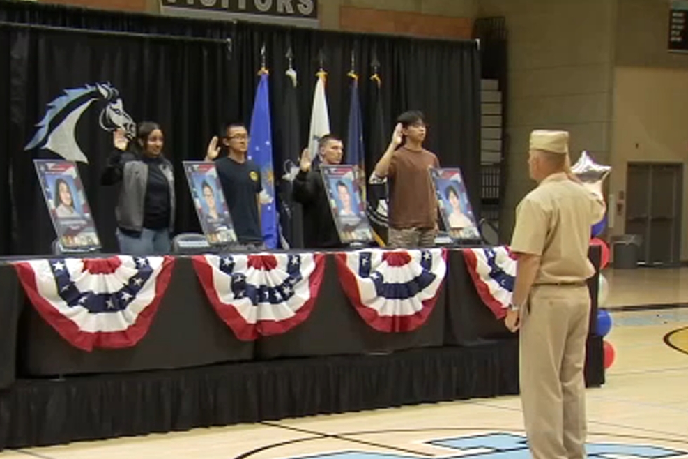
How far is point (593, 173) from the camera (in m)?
8.844
